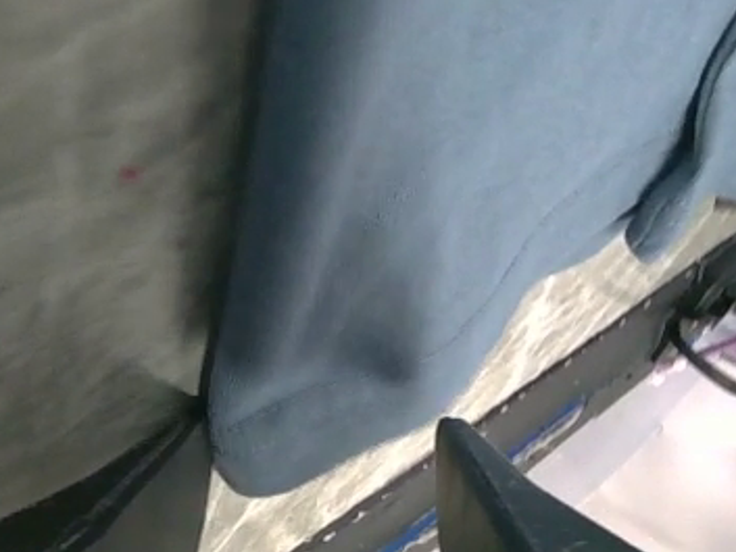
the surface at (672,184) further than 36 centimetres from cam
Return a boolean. False
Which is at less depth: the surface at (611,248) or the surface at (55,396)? The surface at (55,396).
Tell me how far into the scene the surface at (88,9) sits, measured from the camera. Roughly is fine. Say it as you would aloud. Eight centimetres.
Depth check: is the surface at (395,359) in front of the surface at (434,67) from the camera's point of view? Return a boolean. False
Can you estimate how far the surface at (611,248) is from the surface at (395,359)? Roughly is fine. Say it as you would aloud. Thirteen centimetres.
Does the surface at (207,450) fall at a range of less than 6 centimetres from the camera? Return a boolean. False
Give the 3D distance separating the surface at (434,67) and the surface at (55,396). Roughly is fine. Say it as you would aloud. Seven centimetres.
